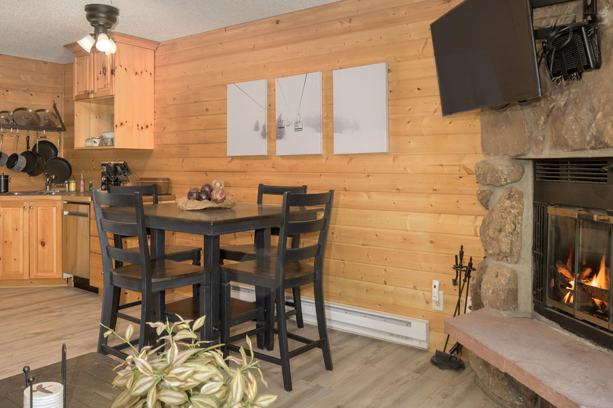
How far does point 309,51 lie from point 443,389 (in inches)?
99.4

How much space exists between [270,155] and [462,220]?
5.26 feet

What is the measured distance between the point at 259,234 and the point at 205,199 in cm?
41

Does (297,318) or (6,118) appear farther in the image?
(6,118)

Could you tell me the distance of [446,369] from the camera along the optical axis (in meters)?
3.16

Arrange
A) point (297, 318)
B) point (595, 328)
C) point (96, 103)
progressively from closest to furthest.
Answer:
1. point (595, 328)
2. point (297, 318)
3. point (96, 103)

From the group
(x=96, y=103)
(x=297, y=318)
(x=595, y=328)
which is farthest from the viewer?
(x=96, y=103)

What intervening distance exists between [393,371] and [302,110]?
6.54ft

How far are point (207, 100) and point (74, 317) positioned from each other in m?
2.13

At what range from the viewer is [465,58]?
2.83 meters

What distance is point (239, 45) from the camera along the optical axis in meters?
4.43

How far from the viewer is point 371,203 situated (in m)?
3.78

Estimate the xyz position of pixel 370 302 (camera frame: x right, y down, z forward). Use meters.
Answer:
(0.44, 0.70, 3.79)

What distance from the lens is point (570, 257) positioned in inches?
100

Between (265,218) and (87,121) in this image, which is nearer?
(265,218)

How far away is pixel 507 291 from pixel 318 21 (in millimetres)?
2355

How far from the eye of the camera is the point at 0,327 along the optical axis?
12.0 feet

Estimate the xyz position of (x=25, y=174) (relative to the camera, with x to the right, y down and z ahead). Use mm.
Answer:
(-3091, -330, 5594)

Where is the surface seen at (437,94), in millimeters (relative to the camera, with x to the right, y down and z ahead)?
(811, -681, 3450)

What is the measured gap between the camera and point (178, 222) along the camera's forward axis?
2726 mm

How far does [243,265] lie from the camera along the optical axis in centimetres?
299

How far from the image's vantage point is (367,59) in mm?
3748

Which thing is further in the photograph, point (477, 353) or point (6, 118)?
point (6, 118)
